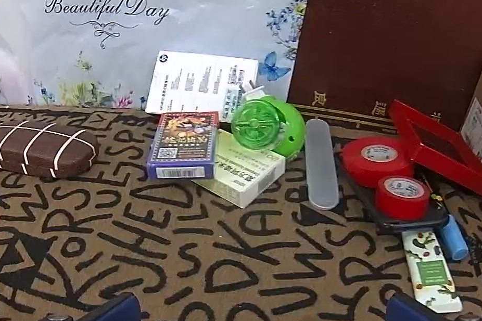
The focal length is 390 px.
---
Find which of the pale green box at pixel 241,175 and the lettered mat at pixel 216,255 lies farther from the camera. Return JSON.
{"result": "pale green box"}

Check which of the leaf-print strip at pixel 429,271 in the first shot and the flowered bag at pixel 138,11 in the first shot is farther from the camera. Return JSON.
{"result": "flowered bag"}

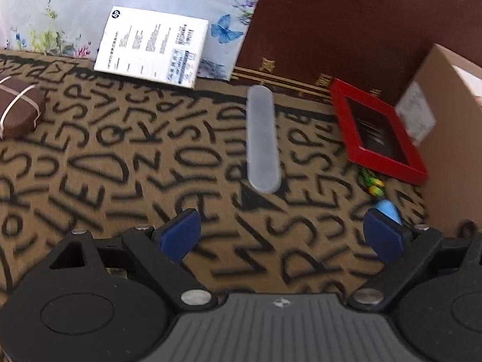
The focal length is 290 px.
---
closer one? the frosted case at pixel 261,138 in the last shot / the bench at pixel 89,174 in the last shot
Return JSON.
{"result": "bench"}

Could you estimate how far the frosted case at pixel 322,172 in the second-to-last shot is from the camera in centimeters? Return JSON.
{"result_cm": 36.5}

